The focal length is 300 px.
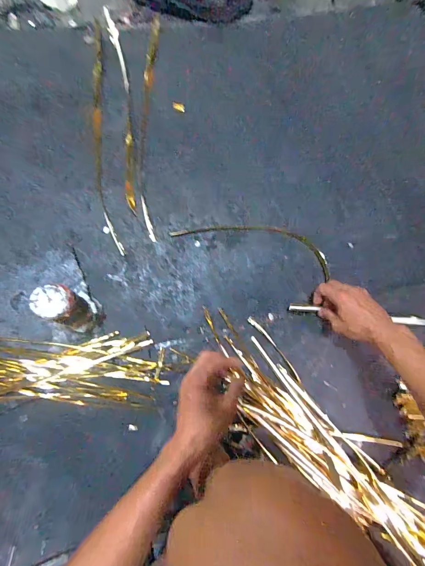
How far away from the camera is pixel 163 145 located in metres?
0.617

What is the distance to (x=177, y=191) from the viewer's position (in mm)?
613

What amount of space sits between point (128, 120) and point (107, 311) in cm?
38.3

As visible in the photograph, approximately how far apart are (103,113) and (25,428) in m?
0.609

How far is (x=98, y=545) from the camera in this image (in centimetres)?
30.8

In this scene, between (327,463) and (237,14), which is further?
(237,14)

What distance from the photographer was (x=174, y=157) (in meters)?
0.621

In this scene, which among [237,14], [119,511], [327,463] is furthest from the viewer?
[237,14]

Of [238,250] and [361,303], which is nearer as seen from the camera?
[361,303]

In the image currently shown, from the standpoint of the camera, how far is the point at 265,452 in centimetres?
56.9

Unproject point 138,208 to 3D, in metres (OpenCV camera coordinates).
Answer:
(-0.146, -0.148, 0.598)

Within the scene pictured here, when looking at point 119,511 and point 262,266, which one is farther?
point 262,266

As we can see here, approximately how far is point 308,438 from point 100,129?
2.411 ft

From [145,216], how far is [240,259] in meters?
0.209

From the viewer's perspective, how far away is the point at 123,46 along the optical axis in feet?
2.023

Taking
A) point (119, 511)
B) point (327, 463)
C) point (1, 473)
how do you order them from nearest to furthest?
point (119, 511), point (1, 473), point (327, 463)

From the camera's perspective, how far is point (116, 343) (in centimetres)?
57.1

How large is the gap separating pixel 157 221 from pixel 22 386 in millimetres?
384

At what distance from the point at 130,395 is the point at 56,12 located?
807 mm

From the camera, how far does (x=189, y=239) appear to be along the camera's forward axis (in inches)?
24.02

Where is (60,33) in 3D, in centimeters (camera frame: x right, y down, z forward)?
(-31.6, -52.0, 62.9)

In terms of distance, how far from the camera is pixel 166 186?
61.0 cm

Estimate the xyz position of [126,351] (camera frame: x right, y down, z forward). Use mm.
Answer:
(-163, 130, 573)
